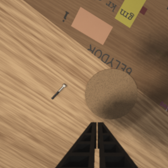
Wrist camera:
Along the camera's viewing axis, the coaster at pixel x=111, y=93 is 21 centimeters out.
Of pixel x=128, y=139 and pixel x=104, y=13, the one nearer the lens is pixel x=104, y=13.
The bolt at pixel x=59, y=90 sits 21 centimeters from the camera.
